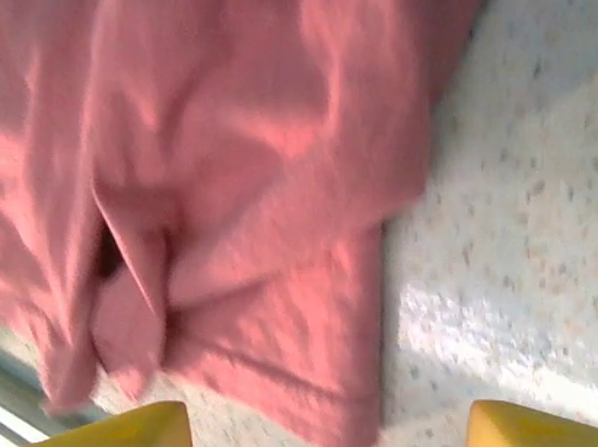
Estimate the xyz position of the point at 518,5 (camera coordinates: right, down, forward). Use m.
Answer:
(0.058, -0.057, 0.147)

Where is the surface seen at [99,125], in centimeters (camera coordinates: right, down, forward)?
(-6.7, -3.3, 19.5)

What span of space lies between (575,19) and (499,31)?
0.019 m

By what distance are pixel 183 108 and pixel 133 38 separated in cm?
2.6

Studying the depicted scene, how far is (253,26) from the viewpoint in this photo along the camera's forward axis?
0.178m

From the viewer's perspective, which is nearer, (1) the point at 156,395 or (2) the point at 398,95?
(2) the point at 398,95

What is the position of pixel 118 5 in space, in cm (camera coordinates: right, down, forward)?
(-5.5, -6.7, 17.5)

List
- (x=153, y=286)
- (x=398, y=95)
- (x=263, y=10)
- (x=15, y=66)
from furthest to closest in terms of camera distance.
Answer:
(x=15, y=66)
(x=153, y=286)
(x=263, y=10)
(x=398, y=95)

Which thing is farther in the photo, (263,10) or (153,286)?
(153,286)

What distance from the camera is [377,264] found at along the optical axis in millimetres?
174

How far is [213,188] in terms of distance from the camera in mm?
197

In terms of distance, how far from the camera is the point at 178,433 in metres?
0.088

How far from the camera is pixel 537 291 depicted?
0.518 feet

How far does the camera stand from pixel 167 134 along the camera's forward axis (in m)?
0.193

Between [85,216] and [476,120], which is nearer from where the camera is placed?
[476,120]

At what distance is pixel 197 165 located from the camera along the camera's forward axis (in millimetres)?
195

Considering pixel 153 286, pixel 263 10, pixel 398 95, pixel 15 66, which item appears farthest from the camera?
pixel 15 66

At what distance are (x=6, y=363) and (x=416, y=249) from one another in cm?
23.7

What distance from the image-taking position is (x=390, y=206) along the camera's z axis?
0.160 metres

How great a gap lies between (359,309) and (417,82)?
0.071m

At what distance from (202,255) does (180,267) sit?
0.038 feet

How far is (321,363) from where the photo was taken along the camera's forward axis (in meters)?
0.189

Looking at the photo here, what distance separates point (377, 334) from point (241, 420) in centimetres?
7.7
